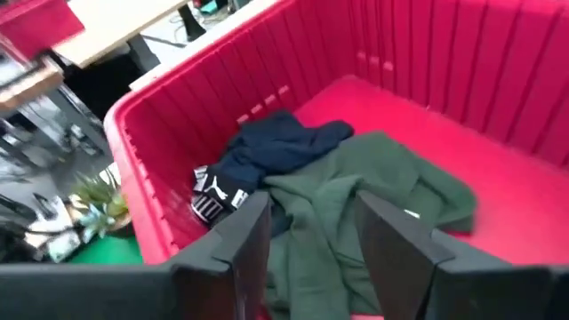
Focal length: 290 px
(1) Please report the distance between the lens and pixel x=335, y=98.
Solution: approximately 562 mm
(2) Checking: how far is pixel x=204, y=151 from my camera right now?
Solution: approximately 493 mm
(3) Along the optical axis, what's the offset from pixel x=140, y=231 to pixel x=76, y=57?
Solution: approximately 1070 mm
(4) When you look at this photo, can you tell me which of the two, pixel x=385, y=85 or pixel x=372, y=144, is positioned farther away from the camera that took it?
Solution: pixel x=385, y=85
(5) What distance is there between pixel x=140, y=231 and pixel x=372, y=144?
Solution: approximately 302 mm
